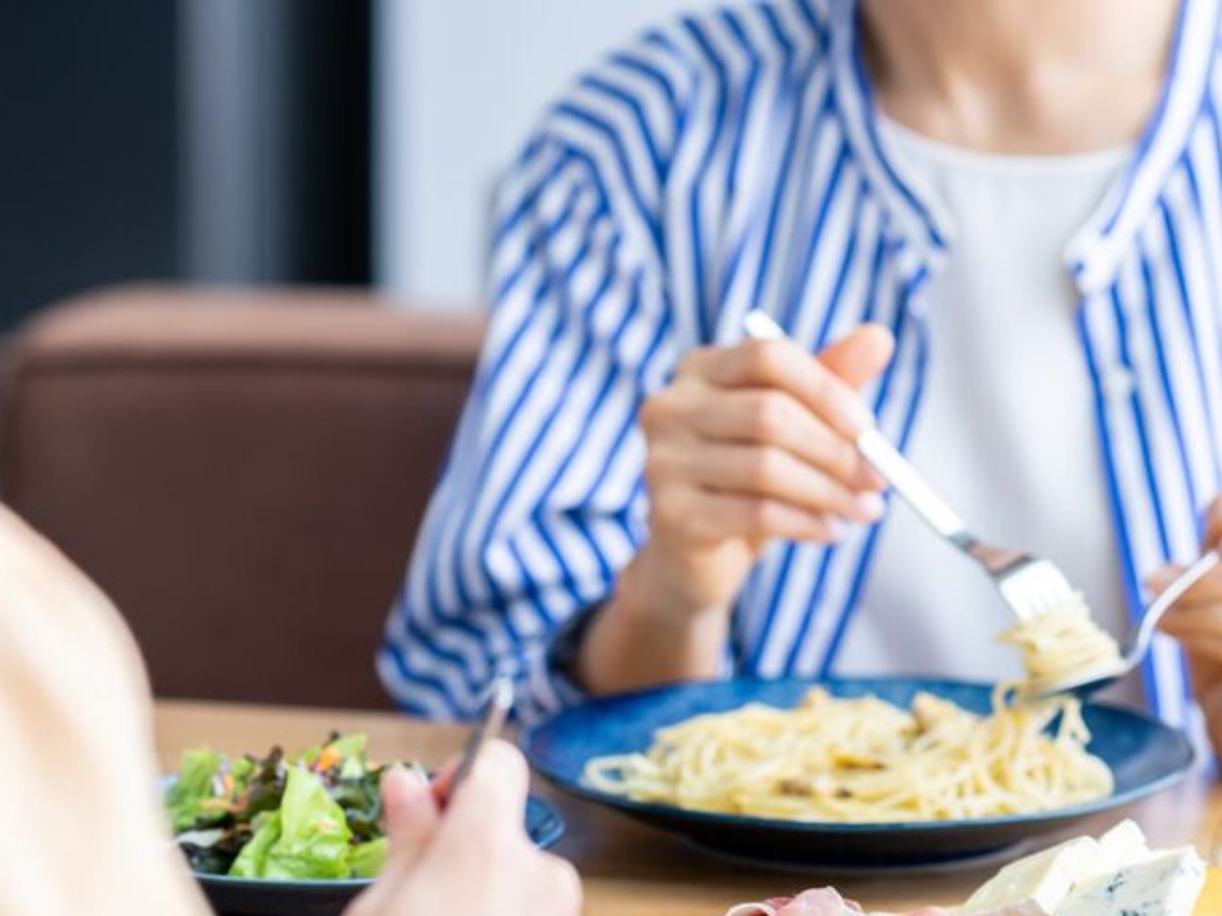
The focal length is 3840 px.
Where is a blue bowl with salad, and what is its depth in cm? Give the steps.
Position in the image: (290, 832)
Edge pixels: (176, 838), (562, 821)
Size in the image = sqrt((562 - 176)^2 + (838 - 821)^2) = 386 px
True size ≈ 14.1 cm
Distance = focal length * true size / size in the image = 3840 * 14.1 / 386 = 140.3 cm
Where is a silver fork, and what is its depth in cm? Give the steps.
Position in the image: (943, 521)
Edge pixels: (745, 321), (1058, 609)
Size in the image = sqrt((1058 - 745)^2 + (609 - 321)^2) = 425 px
True size ≈ 18.0 cm
Distance = focal length * true size / size in the image = 3840 * 18.0 / 425 = 162.6 cm
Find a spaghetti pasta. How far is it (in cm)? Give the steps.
Position in the image: (887, 749)
Edge pixels: (588, 784), (1081, 722)
Size in the image = sqrt((1081 - 588)^2 + (784 - 722)^2) = 497 px
True size ≈ 20.2 cm
Distance = focal length * true size / size in the image = 3840 * 20.2 / 497 = 156.1 cm
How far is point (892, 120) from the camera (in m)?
1.937
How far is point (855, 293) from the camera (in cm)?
191.3
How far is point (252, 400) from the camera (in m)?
2.211
